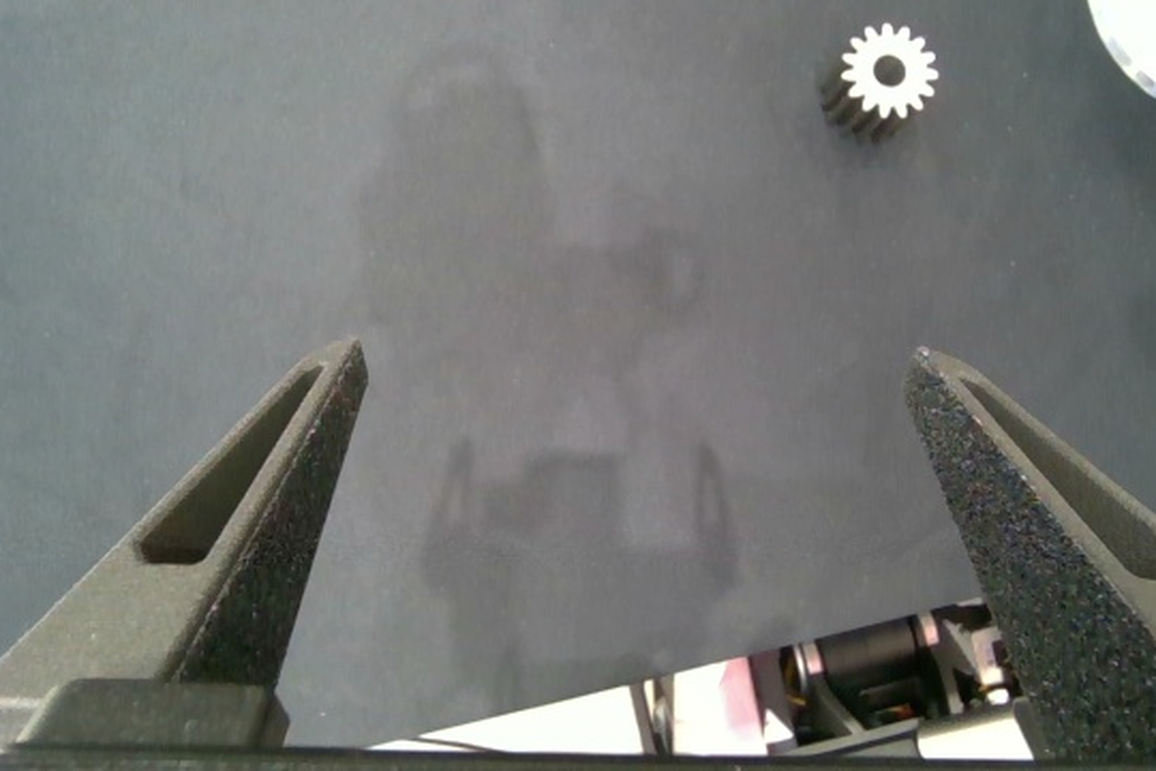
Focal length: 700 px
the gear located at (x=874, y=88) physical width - 4 cm.
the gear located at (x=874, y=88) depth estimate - 30 cm.
